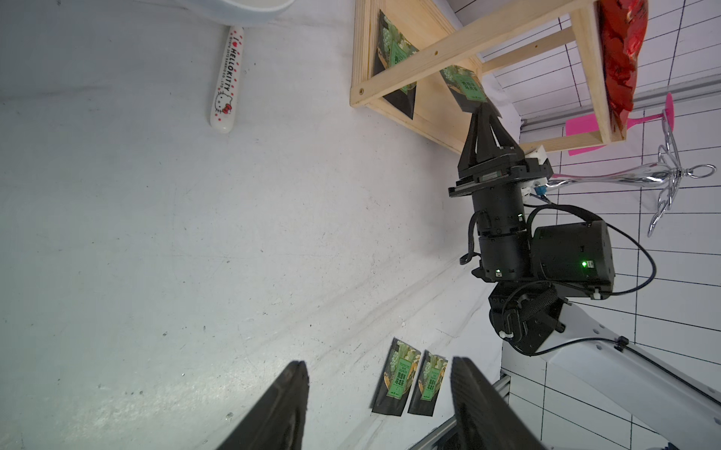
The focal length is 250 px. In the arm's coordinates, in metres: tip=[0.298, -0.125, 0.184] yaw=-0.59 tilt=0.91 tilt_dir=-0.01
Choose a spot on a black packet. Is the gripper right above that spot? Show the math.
Black packet: at (404, 357)
Going straight down, the gripper lands at: (225, 288)
Gap right in the picture: about 0.237 m
Gap up in the picture: about -0.140 m
Picture right, in the arm's axes = (cos(yaw), sin(yaw)) = (cos(-0.59), sin(-0.59)) = (0.831, -0.556)
Picture up, in the arm's axes = (-sin(yaw), cos(yaw)) = (0.556, 0.831)
Move = gap right * picture right + gap up * picture up = 0.237 * (0.831, -0.556) + (-0.140) * (0.556, 0.831) = (0.119, -0.248) m
New position = tip + move = (0.298, -0.125) + (0.119, -0.248) = (0.417, -0.373) m
Length of the move = sqrt(0.119^2 + (-0.248)^2) = 0.275 m
Lined up (within 0.02 m)? 0.275 >= 0.02, so no
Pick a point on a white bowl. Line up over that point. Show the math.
White bowl: at (246, 16)
Going straight down, the gripper lands at: (225, 288)
Gap right in the picture: about -0.003 m
Gap up in the picture: about 0.177 m
Picture right, in the arm's axes = (cos(yaw), sin(yaw)) = (cos(-0.59), sin(-0.59)) = (0.831, -0.556)
Picture up, in the arm's axes = (-sin(yaw), cos(yaw)) = (0.556, 0.831)
Move = gap right * picture right + gap up * picture up = -0.003 * (0.831, -0.556) + 0.177 * (0.556, 0.831) = (0.096, 0.149) m
New position = tip + move = (0.298, -0.125) + (0.096, 0.149) = (0.394, 0.024) m
Length of the move = sqrt(0.096^2 + 0.149^2) = 0.177 m
Lined up already (within 0.02 m)? 0.177 >= 0.02, so no
